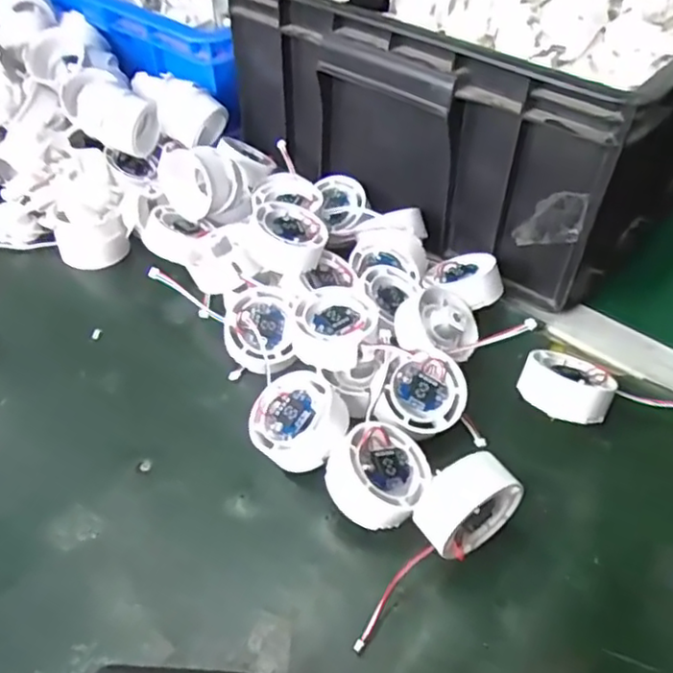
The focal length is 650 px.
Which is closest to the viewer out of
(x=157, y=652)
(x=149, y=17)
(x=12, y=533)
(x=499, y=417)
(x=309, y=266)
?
(x=157, y=652)

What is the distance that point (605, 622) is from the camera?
1.053 ft

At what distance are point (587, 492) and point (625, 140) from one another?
20.6cm

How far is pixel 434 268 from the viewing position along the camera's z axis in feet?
1.604

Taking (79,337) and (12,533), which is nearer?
(12,533)

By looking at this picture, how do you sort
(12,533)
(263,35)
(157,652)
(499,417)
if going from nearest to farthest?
(157,652) → (12,533) → (499,417) → (263,35)

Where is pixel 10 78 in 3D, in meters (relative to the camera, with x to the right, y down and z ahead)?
(-0.303, -0.240, 0.598)

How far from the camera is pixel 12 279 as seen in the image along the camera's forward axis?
1.704 ft

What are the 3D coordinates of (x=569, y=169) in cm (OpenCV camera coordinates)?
(14.8, -10.6, 41.0)

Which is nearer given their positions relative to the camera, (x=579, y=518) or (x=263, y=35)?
(x=579, y=518)

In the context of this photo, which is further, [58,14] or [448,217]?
[58,14]

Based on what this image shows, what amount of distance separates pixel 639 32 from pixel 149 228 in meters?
0.411

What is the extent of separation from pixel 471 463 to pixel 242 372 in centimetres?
17.7

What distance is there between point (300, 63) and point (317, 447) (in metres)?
0.329

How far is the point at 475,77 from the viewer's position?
16.25 inches

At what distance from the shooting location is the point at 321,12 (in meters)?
0.471

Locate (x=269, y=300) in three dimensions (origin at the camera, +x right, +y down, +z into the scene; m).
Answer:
(-0.046, -0.025, 0.444)

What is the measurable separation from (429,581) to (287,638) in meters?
0.079

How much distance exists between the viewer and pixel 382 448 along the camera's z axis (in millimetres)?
361

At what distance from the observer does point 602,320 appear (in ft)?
1.556

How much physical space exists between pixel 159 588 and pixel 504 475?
184 millimetres

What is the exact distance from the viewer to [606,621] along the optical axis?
1.055ft

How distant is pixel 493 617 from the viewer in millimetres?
321
